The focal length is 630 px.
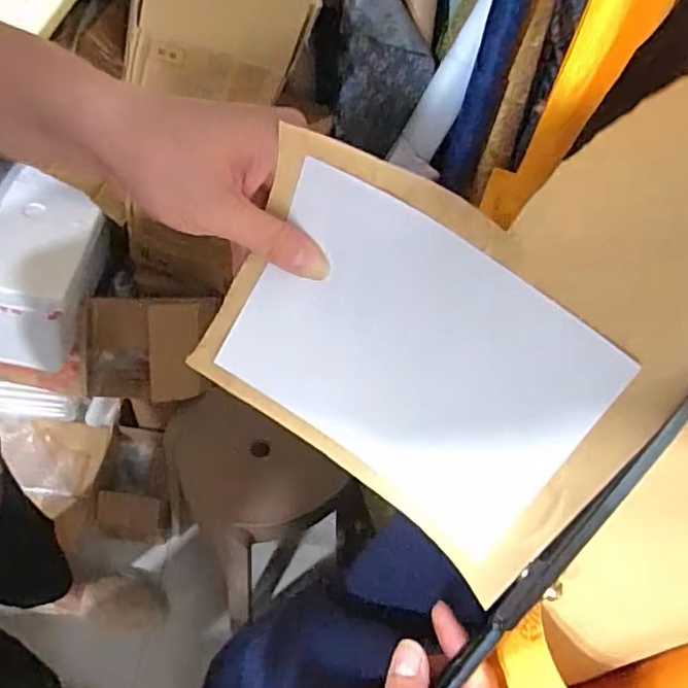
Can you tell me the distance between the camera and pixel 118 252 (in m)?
1.10

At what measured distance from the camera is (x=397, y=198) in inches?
10.86

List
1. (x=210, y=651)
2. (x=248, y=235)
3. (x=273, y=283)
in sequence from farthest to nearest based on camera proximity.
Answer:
(x=210, y=651)
(x=273, y=283)
(x=248, y=235)

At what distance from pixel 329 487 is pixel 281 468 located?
0.08m

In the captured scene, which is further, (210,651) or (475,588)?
(210,651)

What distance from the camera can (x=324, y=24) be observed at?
909mm

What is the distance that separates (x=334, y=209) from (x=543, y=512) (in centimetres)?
16.2

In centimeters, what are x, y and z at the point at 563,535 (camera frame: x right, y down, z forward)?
(9.2, 8.0, 26.4)

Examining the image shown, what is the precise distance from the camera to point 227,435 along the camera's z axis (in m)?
1.00

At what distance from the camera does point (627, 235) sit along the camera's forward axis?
0.22 metres

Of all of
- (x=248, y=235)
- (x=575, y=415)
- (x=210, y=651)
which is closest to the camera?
(x=575, y=415)

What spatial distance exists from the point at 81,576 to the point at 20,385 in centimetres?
38.6

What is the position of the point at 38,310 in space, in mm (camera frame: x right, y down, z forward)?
(-424, -46, 874)

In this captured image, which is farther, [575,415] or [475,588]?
[475,588]

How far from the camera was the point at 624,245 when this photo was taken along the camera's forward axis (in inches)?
8.69

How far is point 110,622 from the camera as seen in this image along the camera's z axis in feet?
3.90

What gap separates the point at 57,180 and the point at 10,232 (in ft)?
0.35

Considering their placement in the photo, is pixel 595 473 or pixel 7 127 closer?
pixel 595 473

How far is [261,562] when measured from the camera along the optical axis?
122.3 centimetres

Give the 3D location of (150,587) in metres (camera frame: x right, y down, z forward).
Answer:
(-0.374, 0.471, 1.219)

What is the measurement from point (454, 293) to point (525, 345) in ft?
0.13

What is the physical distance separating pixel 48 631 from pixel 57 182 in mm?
815

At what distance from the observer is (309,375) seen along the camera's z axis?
32.5 cm
